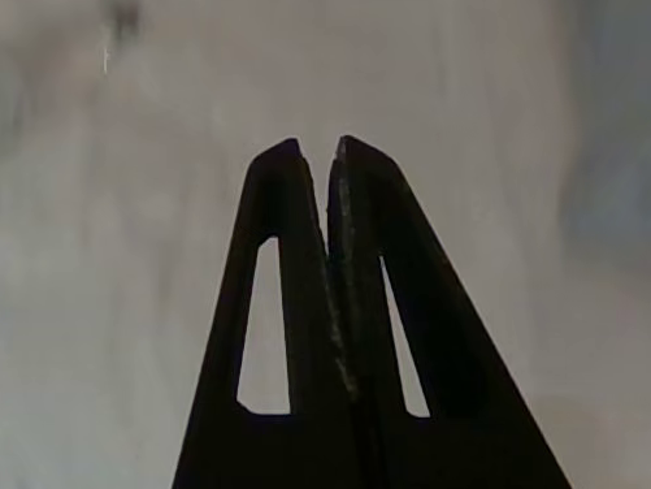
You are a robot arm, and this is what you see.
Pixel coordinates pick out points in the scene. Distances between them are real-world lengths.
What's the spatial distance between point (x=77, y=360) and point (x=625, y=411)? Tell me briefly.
I get 0.286 meters.
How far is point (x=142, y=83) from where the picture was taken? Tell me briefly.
0.613 meters.
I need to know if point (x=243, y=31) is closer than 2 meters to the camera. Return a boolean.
True
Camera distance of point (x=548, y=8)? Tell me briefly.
Around 0.561 meters.
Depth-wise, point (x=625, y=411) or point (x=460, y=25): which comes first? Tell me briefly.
It looks like point (x=625, y=411) is nearer.
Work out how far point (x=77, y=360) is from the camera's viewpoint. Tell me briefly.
That's 0.466 meters.
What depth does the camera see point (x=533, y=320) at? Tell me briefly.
Depth: 0.462 meters.
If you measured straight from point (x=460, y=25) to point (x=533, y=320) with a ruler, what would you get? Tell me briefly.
Close to 0.284 meters.
